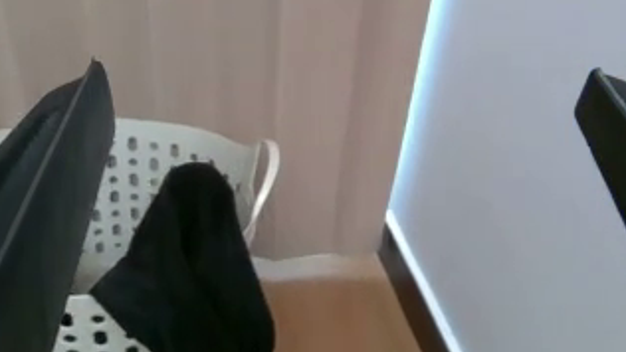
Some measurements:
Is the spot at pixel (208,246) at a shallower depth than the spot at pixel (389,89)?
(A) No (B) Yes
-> (B) Yes
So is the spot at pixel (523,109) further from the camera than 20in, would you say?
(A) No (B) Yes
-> (B) Yes
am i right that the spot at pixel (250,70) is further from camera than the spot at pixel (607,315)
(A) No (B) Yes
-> (B) Yes
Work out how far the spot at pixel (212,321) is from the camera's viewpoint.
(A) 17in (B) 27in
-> (B) 27in
